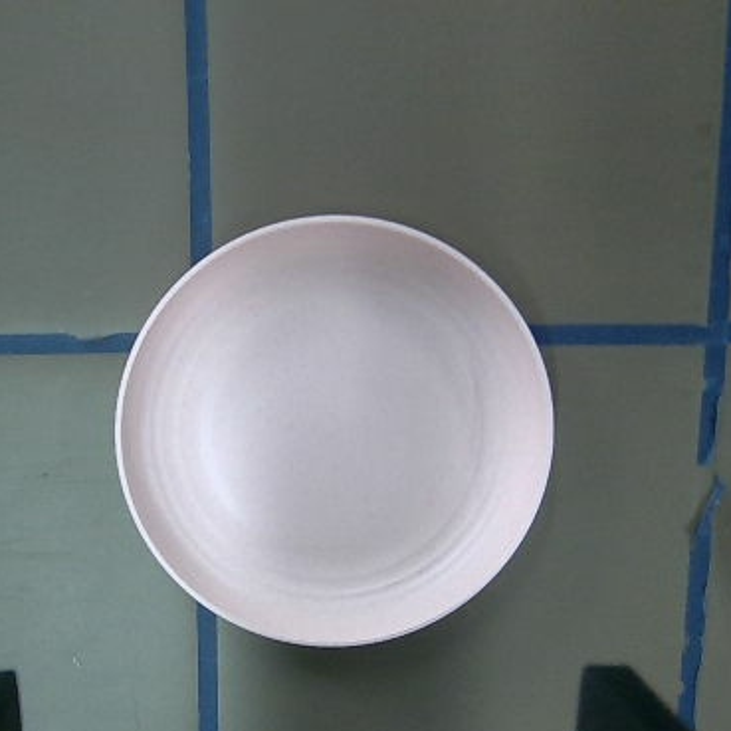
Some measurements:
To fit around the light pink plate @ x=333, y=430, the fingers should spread 19.7 cm.
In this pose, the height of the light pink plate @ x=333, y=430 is 2.4 cm.
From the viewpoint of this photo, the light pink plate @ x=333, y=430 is 44.5 cm away.
